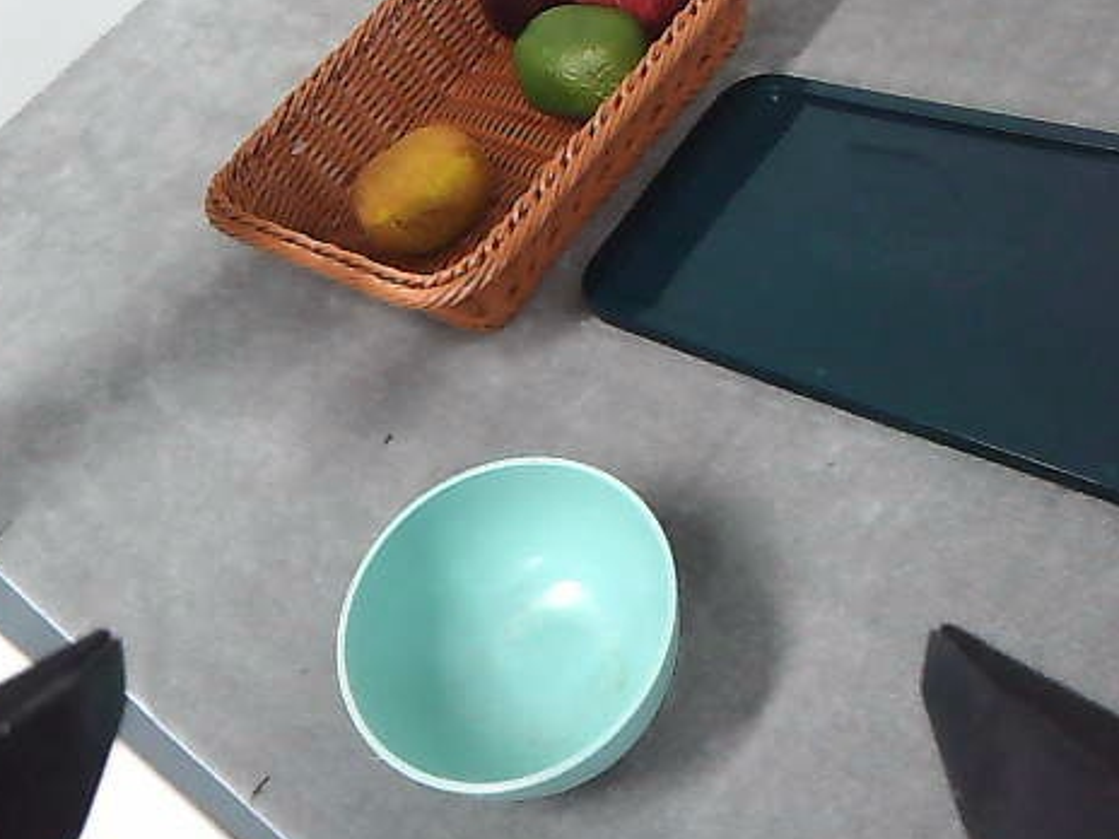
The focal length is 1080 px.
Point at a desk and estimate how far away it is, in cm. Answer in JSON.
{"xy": [145, 406], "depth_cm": 56.7}
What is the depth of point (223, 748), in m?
0.433
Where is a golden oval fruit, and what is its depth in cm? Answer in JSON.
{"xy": [423, 184], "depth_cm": 51.8}
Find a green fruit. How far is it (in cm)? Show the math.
Location: (579, 59)
Opposite edges: (536, 105), (609, 9)
Apparent size = sqrt((609 - 536)^2 + (105 - 9)^2) = 121 px
Physical size: about 5.8 cm
Distance from the camera = focal length * physical size / apparent size = 1080 * 5.8 / 121 = 51.8 cm
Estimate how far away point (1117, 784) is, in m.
0.087
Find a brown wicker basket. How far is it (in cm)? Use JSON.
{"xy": [309, 150], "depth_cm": 58.2}
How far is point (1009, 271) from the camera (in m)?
0.437
